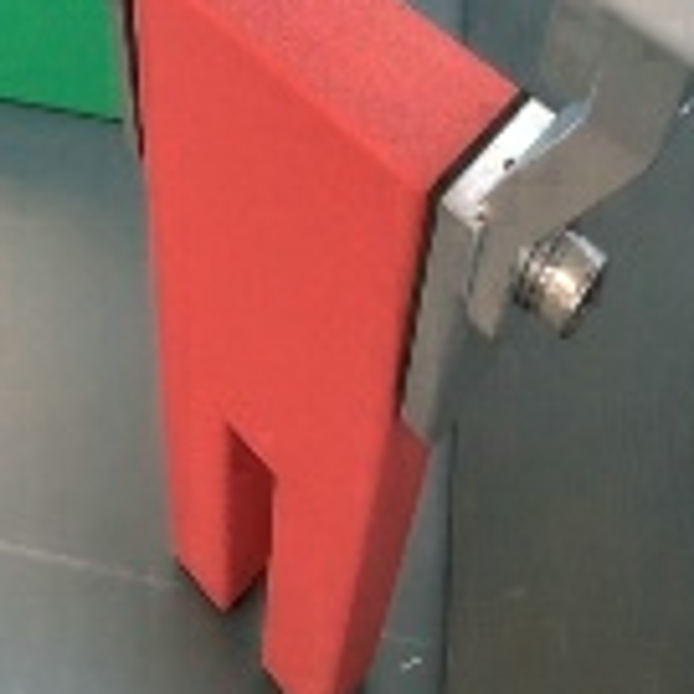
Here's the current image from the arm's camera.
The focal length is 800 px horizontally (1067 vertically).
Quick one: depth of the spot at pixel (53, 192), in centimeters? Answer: 30.7 cm.
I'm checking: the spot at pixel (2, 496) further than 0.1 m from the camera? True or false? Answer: True.
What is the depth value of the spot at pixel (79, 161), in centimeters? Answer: 31.7 cm.
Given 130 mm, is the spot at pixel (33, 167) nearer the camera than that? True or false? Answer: False.
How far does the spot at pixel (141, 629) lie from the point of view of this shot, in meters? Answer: 0.233 m.
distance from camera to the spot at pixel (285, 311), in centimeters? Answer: 15.1 cm.
